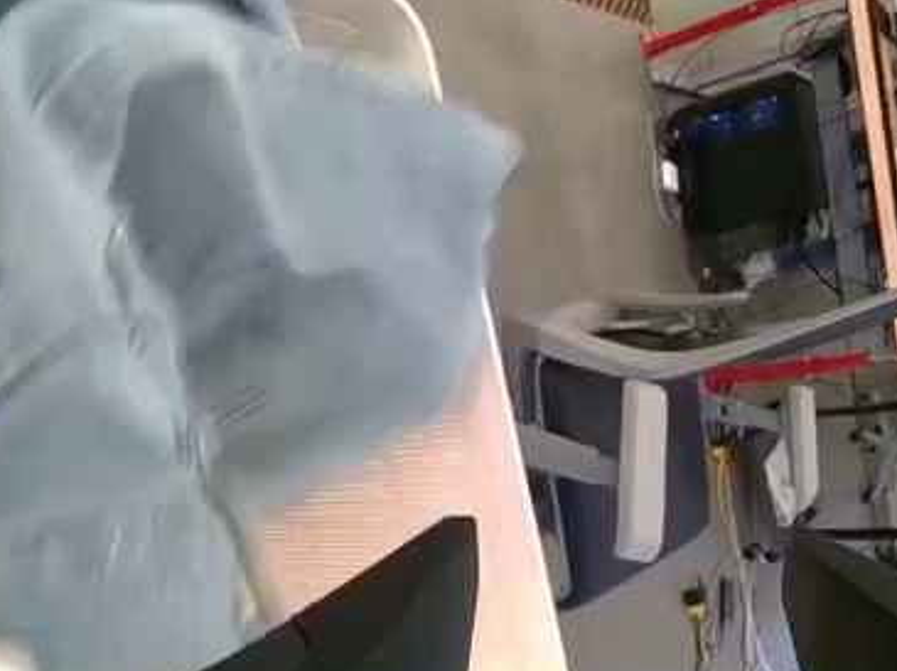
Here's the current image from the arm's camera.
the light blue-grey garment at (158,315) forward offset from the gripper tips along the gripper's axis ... 17 cm
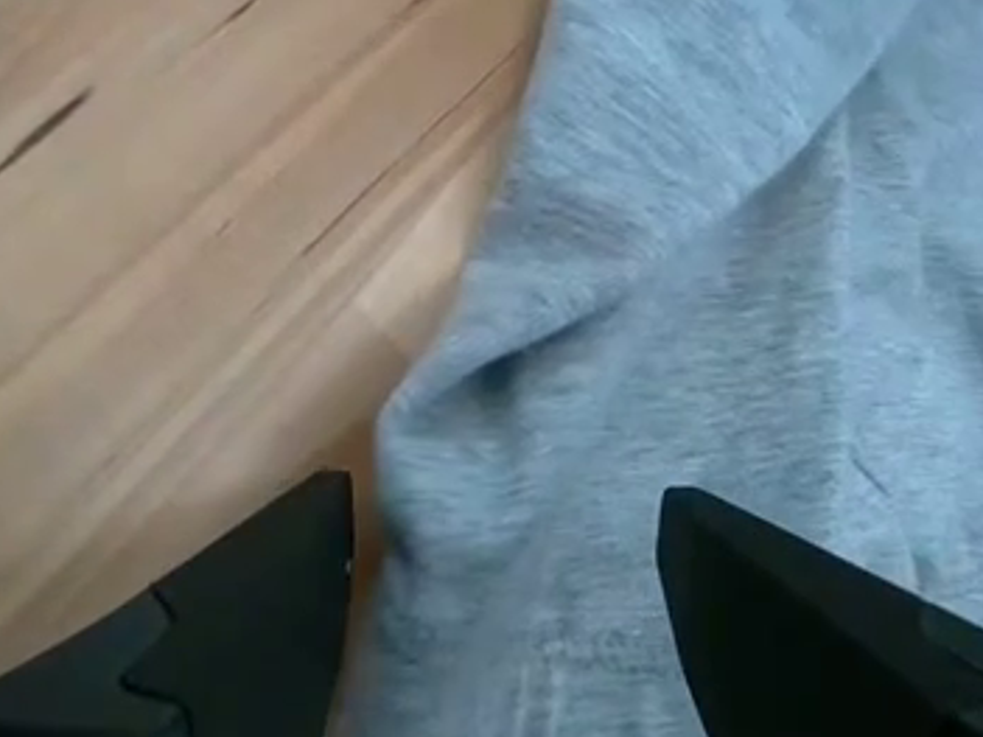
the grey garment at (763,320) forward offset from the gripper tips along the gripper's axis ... 5 cm
